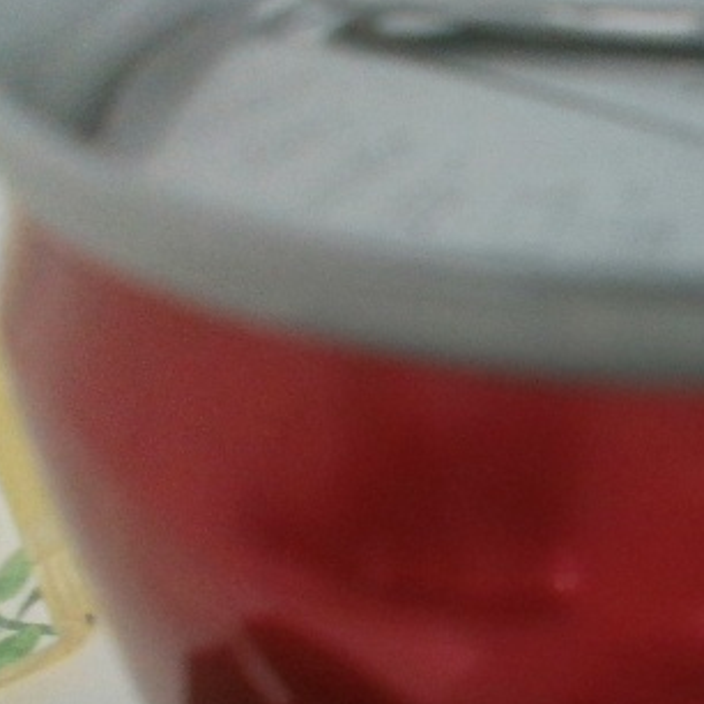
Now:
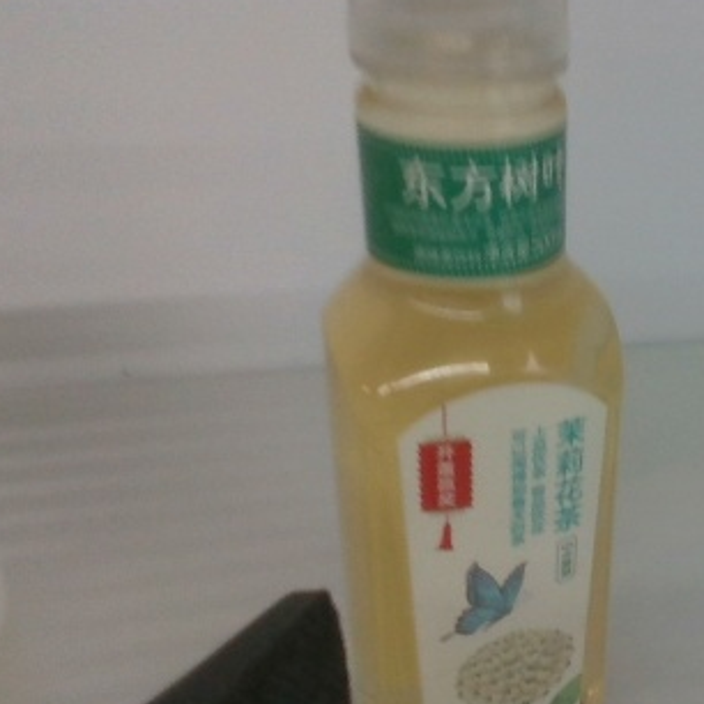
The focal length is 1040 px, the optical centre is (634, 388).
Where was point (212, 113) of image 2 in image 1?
out of view
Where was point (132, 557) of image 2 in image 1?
out of view
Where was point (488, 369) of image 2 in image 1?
out of view
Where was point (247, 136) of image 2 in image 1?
out of view
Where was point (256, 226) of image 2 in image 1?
out of view
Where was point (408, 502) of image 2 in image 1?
out of view
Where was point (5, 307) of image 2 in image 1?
out of view
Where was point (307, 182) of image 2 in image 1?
out of view
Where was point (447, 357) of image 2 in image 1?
out of view
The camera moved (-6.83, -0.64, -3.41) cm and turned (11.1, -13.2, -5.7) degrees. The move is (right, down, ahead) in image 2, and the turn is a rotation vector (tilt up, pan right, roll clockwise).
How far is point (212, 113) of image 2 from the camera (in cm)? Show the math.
Match in image 1: out of view, so can't triangulate
Depth ≈ 39.7 cm
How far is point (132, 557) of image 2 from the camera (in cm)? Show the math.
Match in image 1: out of view, so can't triangulate
Depth ≈ 36.1 cm
